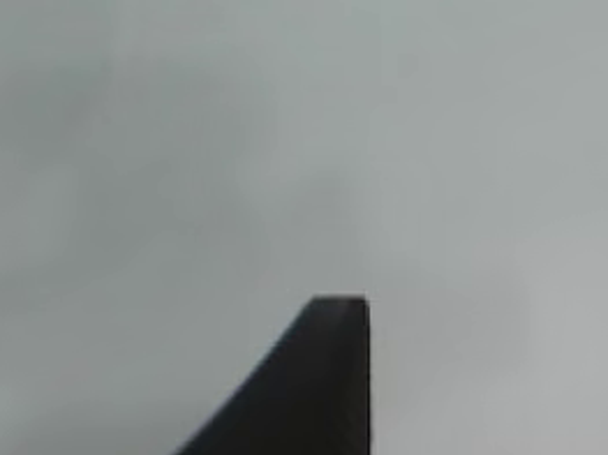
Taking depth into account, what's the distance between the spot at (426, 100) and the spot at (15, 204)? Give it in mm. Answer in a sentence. From the spot at (426, 100) to the spot at (15, 204) it is 131 millimeters.
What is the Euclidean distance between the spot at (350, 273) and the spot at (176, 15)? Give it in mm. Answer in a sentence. The vector from the spot at (350, 273) to the spot at (176, 15) has a length of 127 millimeters.
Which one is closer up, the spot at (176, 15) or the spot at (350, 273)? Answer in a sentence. For the spot at (176, 15) versus the spot at (350, 273), closer to the camera is the spot at (350, 273).
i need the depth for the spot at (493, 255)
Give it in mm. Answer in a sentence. The depth of the spot at (493, 255) is 345 millimeters.
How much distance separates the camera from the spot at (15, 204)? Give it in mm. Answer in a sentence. The z-distance from the camera to the spot at (15, 204) is 388 millimeters.
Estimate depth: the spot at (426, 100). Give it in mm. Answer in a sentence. From the lens, the spot at (426, 100) is about 381 millimeters away.
